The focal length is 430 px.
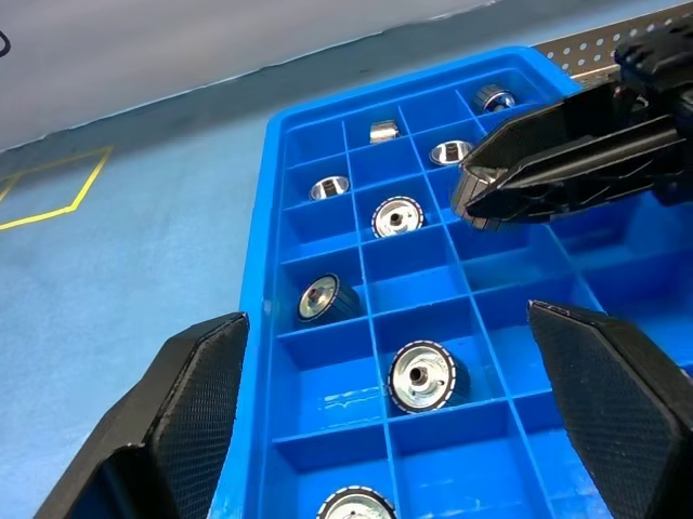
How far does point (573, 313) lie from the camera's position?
88mm

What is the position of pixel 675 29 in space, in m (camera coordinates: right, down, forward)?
(0.119, -0.085, 0.155)

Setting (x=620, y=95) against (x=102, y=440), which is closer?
(x=102, y=440)

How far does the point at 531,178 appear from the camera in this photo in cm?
16.8

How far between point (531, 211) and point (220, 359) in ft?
0.465

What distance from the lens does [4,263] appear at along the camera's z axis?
0.498m

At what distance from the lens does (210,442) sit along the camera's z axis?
7.7 centimetres

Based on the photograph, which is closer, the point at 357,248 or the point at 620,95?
the point at 620,95

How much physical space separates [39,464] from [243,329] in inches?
12.04

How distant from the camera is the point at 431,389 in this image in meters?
0.206

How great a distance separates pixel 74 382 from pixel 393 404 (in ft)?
0.916

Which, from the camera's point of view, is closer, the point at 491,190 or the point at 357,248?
the point at 491,190

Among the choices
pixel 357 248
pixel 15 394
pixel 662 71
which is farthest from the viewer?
pixel 15 394

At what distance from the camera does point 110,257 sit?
449 millimetres

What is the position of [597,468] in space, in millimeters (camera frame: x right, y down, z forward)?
(46, 38, 79)

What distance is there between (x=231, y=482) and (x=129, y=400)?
0.401 feet

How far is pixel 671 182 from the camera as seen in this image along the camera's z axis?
158mm

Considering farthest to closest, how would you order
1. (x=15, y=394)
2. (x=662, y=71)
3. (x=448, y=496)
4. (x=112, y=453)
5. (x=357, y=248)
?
(x=15, y=394), (x=357, y=248), (x=448, y=496), (x=662, y=71), (x=112, y=453)

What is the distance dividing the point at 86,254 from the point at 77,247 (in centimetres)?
2.6

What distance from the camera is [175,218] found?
46.2 cm

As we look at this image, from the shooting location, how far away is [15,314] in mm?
425

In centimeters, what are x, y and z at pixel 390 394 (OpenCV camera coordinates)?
(2.1, 6.5, 21.2)

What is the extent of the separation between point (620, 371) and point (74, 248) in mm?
545
